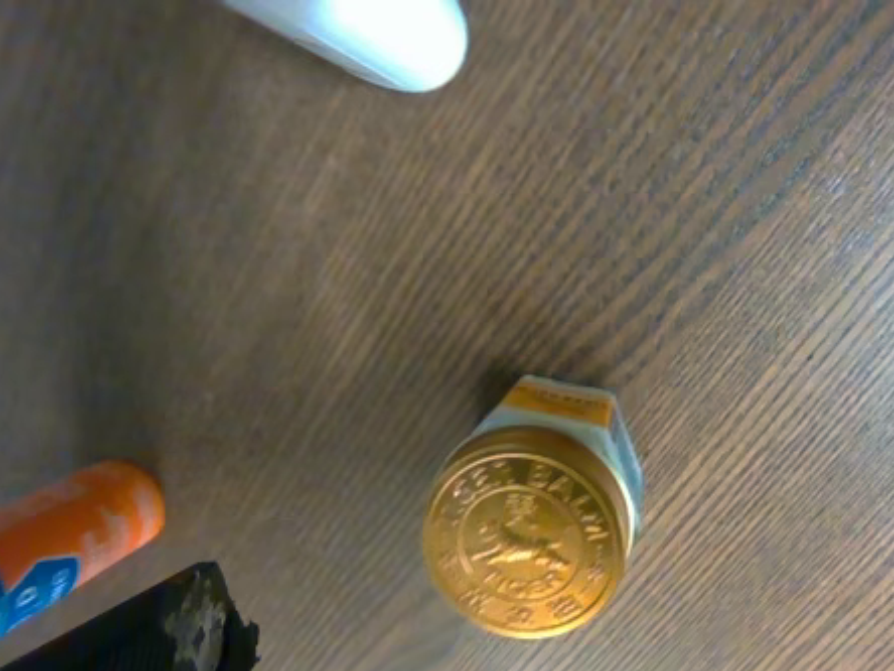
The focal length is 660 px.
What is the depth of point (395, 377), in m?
0.173
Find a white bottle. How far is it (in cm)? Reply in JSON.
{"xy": [393, 39], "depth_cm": 12.5}
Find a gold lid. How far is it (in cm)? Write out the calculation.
Pixel: (526, 532)
Endpoints: (499, 634), (556, 432)
Apparent size = √((556 - 499)² + (634 - 432)²) = 210 px
Physical size ≈ 4.1 cm
Distance = focal length × physical size / apparent size = 660 × 4.1 / 210 = 12.9 cm
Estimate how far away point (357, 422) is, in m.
0.178
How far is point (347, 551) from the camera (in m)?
0.187
